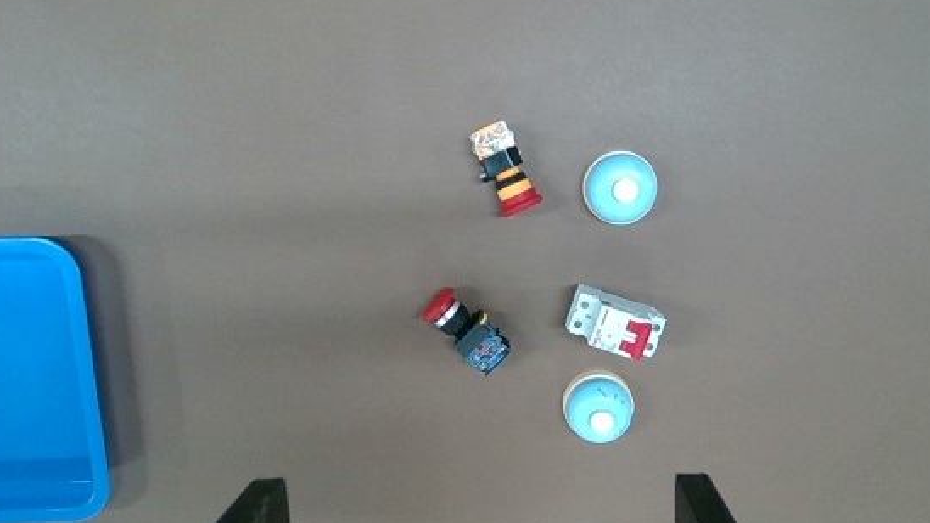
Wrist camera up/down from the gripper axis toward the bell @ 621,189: up
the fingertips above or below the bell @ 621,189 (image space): below
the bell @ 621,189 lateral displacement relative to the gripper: right by 94 millimetres
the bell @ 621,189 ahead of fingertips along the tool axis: 383 millimetres
